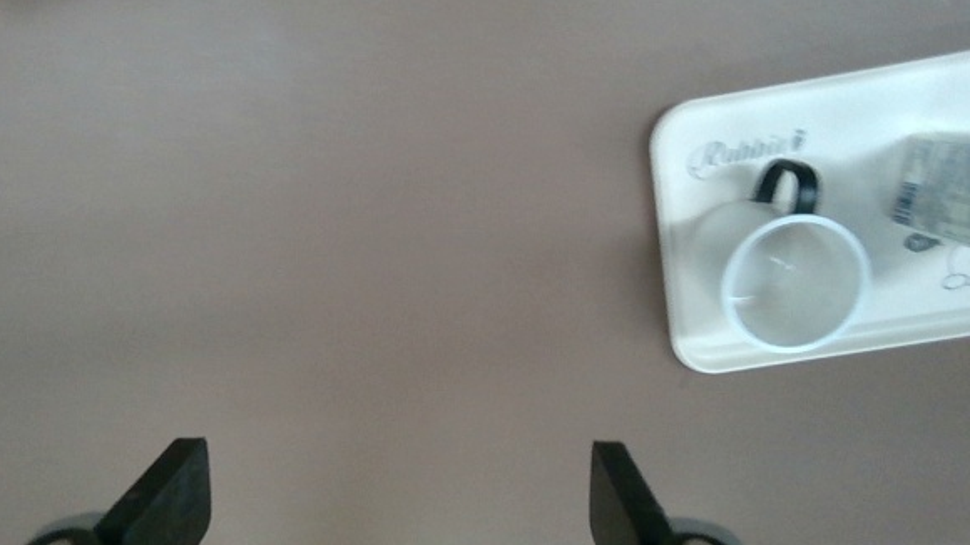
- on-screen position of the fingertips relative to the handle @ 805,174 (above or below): below
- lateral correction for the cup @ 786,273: right
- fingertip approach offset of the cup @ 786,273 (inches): 13.6
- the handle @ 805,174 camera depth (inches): 16.8
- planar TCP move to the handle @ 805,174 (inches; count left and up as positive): (-9.9, 3.0)
